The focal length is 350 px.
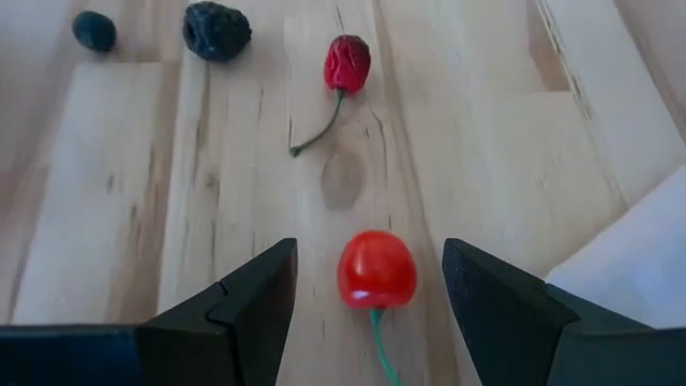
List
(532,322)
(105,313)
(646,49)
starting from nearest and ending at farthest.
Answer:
(532,322) → (105,313) → (646,49)

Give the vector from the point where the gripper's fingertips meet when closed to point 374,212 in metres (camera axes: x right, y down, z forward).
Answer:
(0.001, -0.013, 0.023)

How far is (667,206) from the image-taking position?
13.3 cm

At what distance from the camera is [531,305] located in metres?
0.066

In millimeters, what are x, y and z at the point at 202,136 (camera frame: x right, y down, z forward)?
(-58, -24, 139)

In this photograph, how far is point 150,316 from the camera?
0.113 m

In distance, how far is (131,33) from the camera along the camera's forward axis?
155 mm

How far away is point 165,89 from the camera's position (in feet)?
0.478

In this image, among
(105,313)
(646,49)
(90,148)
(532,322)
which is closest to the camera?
(532,322)

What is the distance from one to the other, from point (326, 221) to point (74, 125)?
10.7 cm

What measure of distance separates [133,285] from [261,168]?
60 millimetres

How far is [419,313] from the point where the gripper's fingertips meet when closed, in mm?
29

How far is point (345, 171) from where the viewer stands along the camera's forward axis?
13.8cm

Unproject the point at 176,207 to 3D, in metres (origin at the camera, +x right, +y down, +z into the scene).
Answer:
(-0.062, 0.004, 0.127)

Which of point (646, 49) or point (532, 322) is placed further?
point (646, 49)

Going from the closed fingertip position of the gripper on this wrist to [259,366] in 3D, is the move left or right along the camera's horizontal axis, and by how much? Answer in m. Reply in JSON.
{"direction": "left", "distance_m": 0.028}

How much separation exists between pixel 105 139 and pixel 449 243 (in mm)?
134

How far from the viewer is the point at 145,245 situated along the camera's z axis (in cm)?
12.2

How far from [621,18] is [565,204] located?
12.0 cm

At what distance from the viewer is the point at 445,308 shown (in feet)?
0.399

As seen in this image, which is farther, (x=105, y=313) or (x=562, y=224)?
(x=562, y=224)

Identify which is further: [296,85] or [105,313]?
[296,85]

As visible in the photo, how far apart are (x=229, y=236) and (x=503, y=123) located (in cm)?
12.3

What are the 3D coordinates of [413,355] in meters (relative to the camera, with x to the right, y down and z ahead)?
(0.023, 0.053, 0.115)

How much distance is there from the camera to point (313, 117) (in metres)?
0.146

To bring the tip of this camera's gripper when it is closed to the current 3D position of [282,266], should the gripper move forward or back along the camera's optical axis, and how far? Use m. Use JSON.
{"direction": "back", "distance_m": 0.025}

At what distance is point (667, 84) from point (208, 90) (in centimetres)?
21.7
